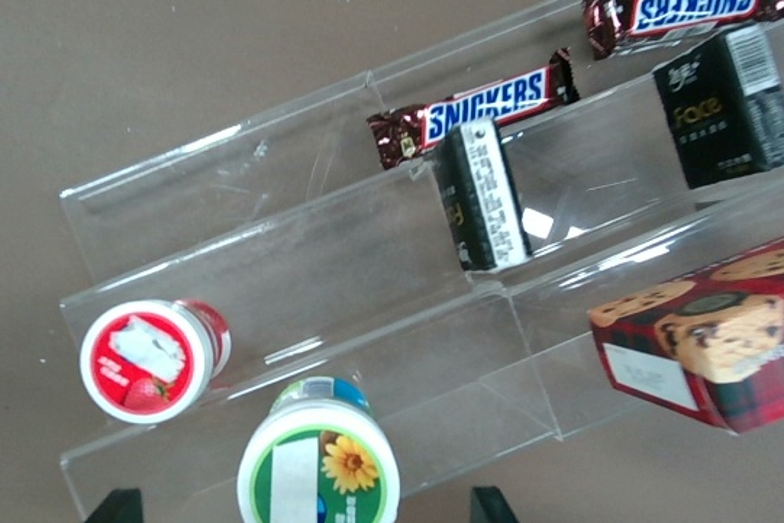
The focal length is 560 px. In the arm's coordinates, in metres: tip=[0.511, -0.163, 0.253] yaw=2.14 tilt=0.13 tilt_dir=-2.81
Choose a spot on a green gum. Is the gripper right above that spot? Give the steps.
Green gum: at (316, 483)
Going straight down, the gripper lands at: (312, 464)
Error right in the image ≈ 0.002 m
Error up in the image ≈ -0.007 m
Image right, in the arm's axes = (cos(yaw), sin(yaw)) = (cos(2.14), sin(2.14)) = (-0.539, 0.842)
Image up, in the arm's axes = (-sin(yaw), cos(yaw)) = (-0.842, -0.539)
Move = error right × image right + error up × image up = 0.002 × (-0.539, 0.842) + (-0.007) × (-0.842, -0.539) = (0.005, 0.005) m
Target = tip + move = (0.511, -0.163) + (0.005, 0.005) = (0.516, -0.158) m
Length of the move = √(0.005² + 0.005²) = 0.007 m
Lined up (within 0.02 m)? 0.007 < 0.02, so yes
